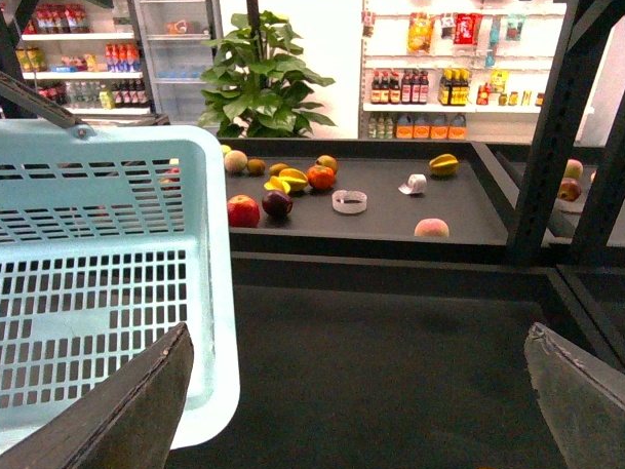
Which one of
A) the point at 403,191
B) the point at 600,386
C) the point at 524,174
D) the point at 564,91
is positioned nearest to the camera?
the point at 600,386

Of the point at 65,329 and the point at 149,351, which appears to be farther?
the point at 65,329

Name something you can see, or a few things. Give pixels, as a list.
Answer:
- leafy plant [263,76]
- tape ring [348,202]

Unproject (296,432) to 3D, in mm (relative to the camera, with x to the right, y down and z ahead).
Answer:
(-23, 272, 555)

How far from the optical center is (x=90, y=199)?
1.373 ft

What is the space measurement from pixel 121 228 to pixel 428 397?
47.8 centimetres

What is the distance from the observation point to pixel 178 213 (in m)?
0.462

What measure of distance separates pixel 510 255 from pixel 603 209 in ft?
0.571

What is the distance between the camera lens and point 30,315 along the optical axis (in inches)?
17.97

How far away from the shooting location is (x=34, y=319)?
454 millimetres

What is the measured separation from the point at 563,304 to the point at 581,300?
29mm

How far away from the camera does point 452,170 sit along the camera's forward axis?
1.318 meters

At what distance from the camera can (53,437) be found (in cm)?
6.5

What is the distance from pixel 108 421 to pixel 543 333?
9.0cm

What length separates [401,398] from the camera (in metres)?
0.594

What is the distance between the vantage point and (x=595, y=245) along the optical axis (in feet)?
2.477

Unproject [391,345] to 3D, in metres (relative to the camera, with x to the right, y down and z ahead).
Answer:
(0.134, 0.188, 0.686)

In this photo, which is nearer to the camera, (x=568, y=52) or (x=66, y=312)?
(x=66, y=312)
